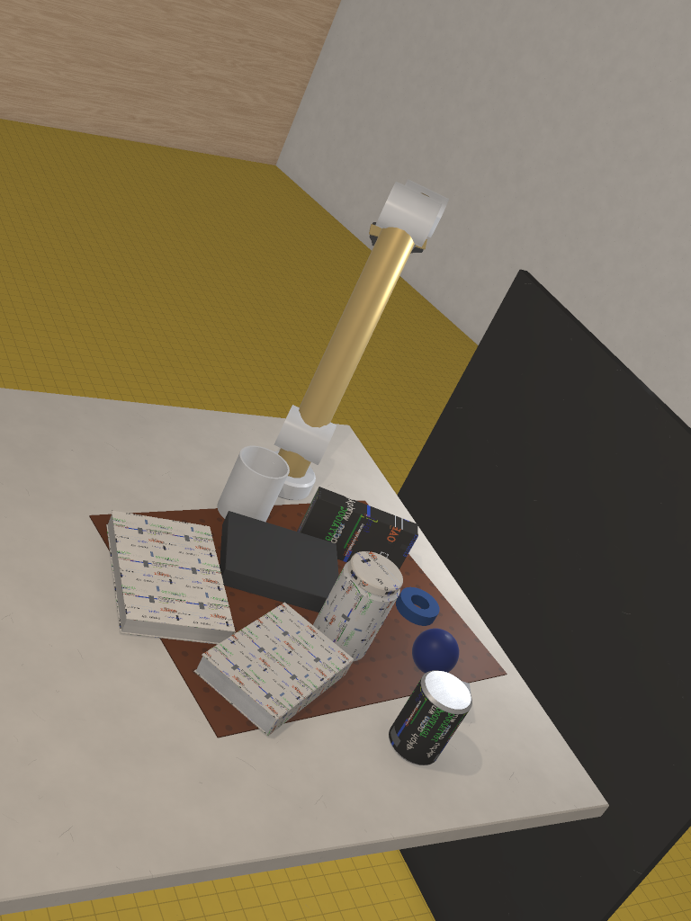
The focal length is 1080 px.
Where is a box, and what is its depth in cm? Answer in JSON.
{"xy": [277, 562], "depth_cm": 161.4}
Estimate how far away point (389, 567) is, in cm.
151.3
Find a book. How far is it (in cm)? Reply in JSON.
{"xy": [167, 579], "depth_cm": 148.5}
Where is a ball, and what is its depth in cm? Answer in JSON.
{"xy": [435, 650], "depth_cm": 155.2}
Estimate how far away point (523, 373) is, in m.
2.04
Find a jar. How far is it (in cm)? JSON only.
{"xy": [360, 603], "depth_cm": 147.7}
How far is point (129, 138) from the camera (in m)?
5.09
